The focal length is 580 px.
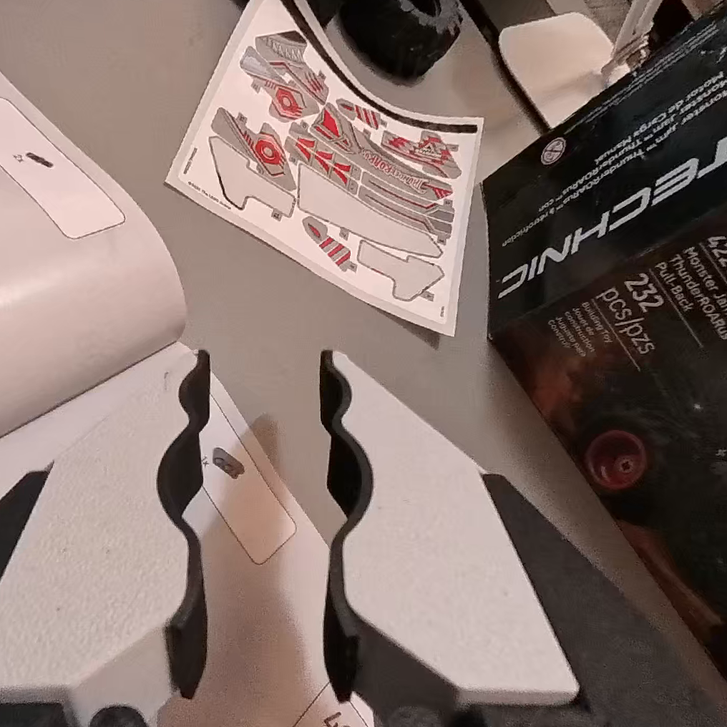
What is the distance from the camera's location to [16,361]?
0.112 m

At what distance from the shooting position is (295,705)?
137mm

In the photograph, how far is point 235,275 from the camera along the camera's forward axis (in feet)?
0.598

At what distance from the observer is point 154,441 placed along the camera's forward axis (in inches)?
3.69

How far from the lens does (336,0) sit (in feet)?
0.817

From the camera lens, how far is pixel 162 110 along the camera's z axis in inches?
7.49

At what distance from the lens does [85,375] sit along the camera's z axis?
0.413 ft

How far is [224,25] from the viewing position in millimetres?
228
